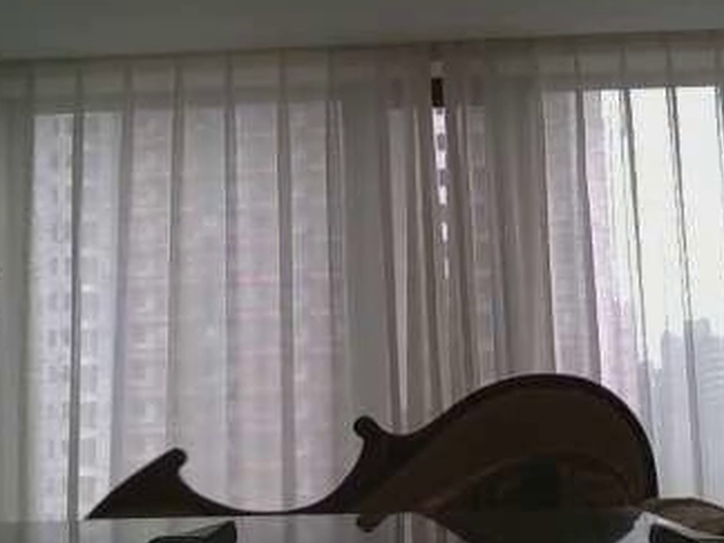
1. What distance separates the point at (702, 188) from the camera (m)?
3.136 meters
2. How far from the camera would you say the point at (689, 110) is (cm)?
319.4 centimeters
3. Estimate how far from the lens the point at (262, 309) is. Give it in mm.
3165 millimeters
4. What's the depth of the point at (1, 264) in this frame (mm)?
3288 millimeters
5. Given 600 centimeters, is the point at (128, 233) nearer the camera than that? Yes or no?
yes
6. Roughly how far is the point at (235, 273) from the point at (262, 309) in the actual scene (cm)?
16.5 centimeters
